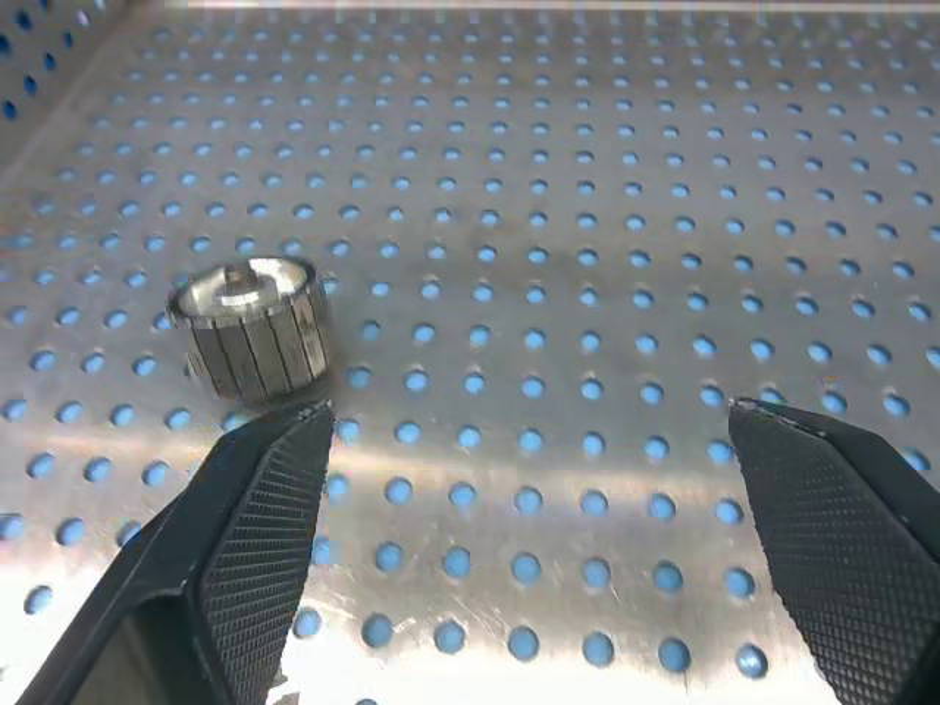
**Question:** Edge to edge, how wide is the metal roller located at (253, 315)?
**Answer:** 4.2 centimeters

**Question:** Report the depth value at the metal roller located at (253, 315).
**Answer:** 16.1 centimeters

